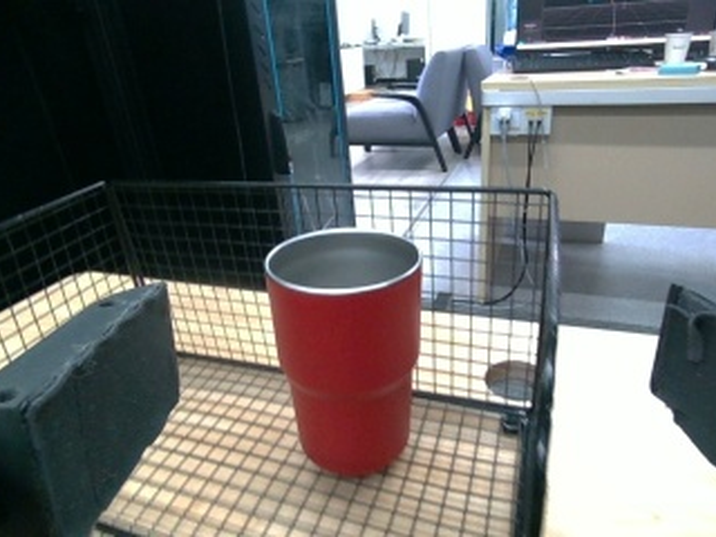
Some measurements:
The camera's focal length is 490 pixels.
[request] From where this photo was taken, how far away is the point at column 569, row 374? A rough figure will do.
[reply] 0.37m.
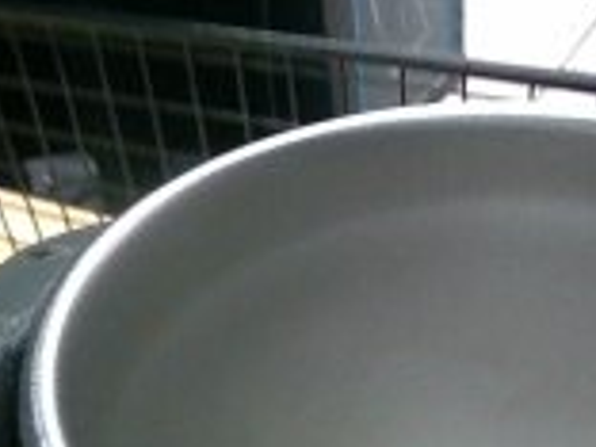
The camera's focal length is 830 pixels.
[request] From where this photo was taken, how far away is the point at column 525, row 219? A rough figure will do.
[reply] 0.12m.
